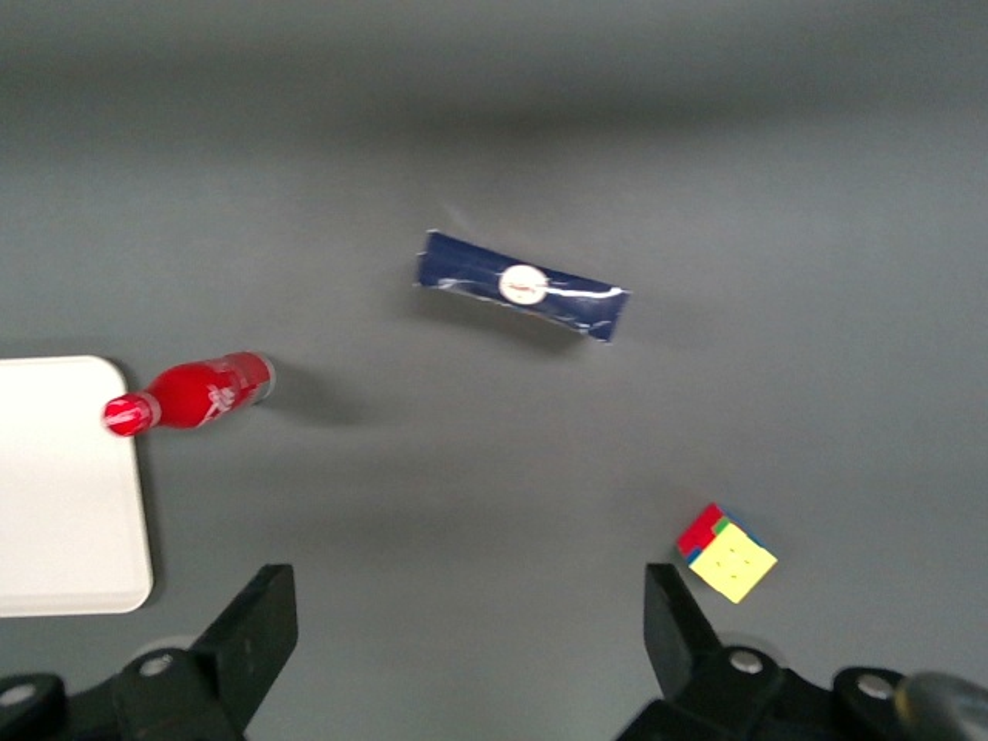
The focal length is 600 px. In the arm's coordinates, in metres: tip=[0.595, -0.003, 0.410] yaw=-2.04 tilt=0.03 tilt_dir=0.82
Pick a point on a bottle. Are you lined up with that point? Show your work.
Bottle: at (190, 394)
Going straight down, the gripper lands at: (505, 373)
Gap right in the picture ≈ -0.241 m
Gap up in the picture ≈ 0.004 m
Picture right, in the arm's axes = (cos(yaw), sin(yaw)) = (cos(-2.04), sin(-2.04)) = (-0.452, -0.892)
Picture up, in the arm's axes = (-sin(yaw), cos(yaw)) = (0.892, -0.452)
Move = gap right × picture right + gap up × picture up = -0.241 × (-0.452, -0.892) + 0.004 × (0.892, -0.452) = (0.113, 0.213) m
Goal = tip + move = (0.595, -0.003) + (0.113, 0.213) = (0.708, 0.210) m
Distance to move = √(0.113² + 0.213²) = 0.241 m
Lined up (within 0.02 m)? 0.241 ≥ 0.02, so no
